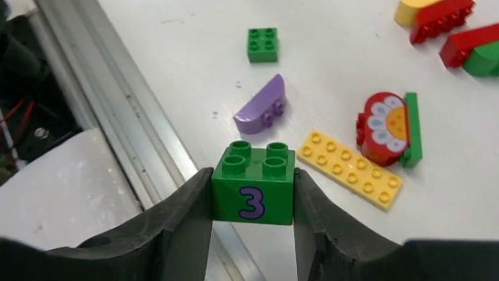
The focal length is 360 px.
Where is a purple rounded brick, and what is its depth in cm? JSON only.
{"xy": [257, 115], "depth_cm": 33.7}
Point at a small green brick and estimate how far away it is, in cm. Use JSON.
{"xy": [251, 178], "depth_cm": 13.5}
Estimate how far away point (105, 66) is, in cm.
42.4
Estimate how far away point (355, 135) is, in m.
0.350
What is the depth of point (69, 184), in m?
0.357
